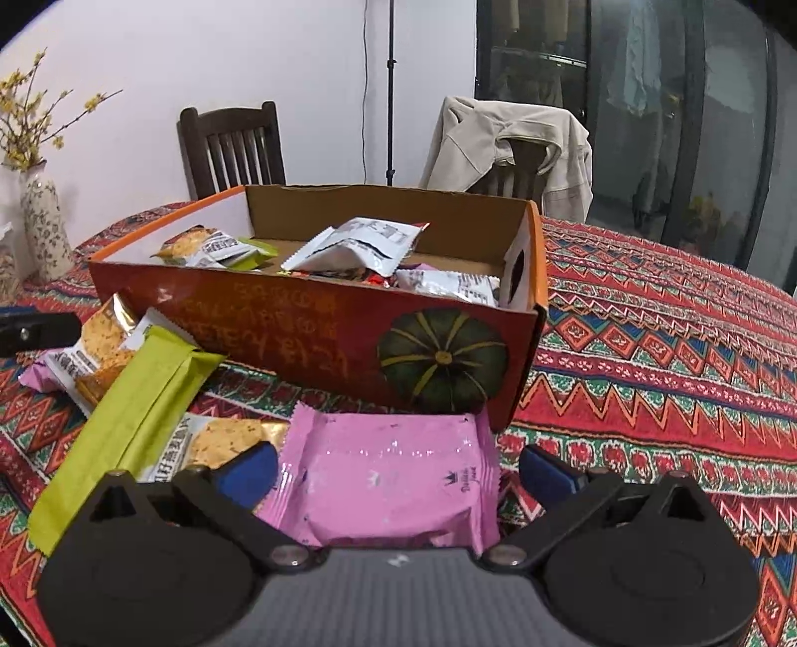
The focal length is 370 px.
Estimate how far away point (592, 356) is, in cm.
23.2
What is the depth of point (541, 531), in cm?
6.3
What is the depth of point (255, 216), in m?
0.399
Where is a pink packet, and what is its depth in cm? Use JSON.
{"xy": [361, 479], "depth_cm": 12.1}
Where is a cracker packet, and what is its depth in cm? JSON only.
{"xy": [474, 288], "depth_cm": 18.0}
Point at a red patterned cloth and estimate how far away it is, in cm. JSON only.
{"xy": [665, 365], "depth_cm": 22.4}
